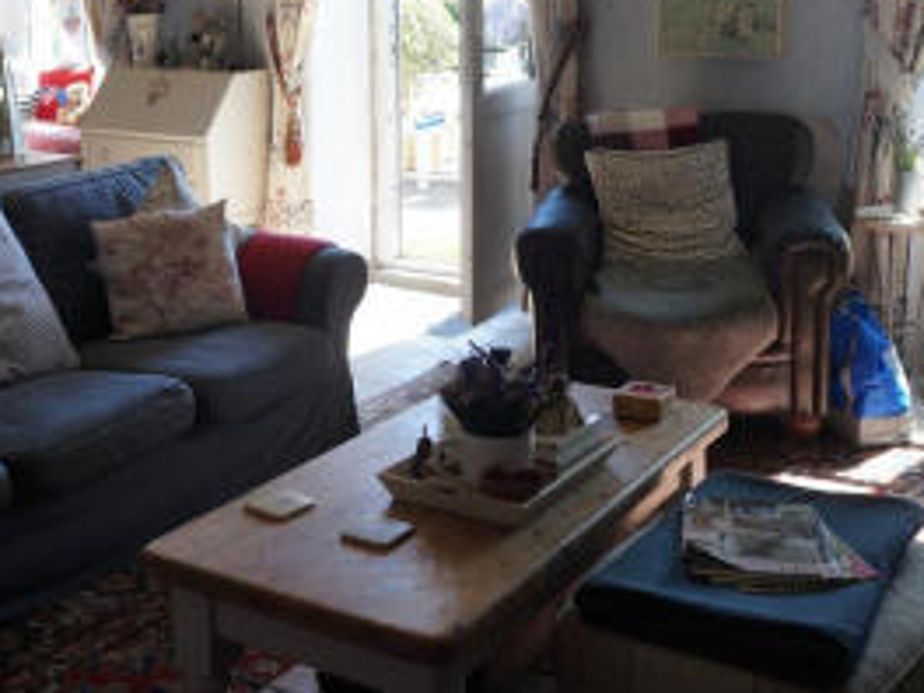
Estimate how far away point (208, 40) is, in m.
5.74
